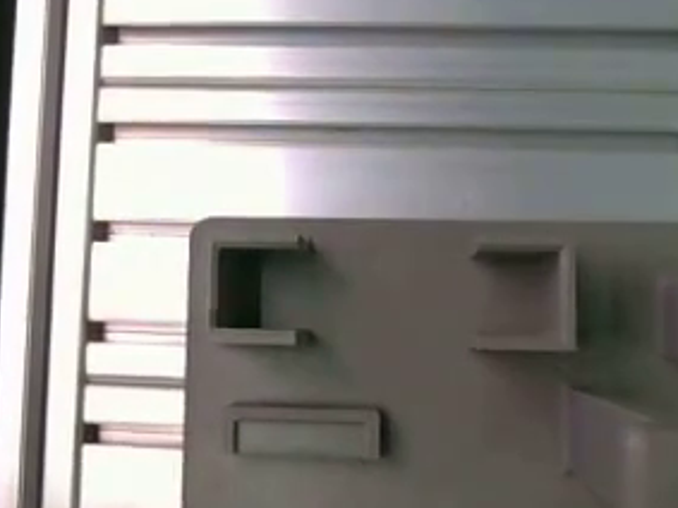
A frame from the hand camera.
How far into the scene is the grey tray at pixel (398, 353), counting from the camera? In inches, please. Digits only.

14.0

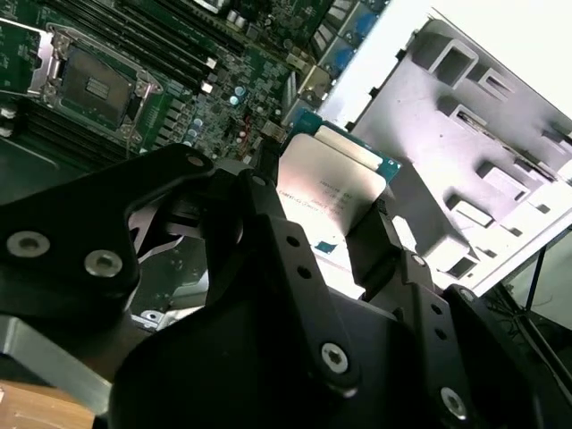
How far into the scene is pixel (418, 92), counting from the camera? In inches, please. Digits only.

13.1

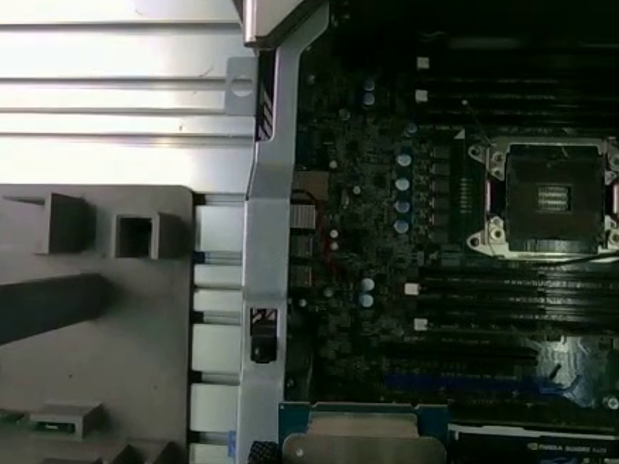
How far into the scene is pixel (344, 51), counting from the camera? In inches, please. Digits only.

13.8

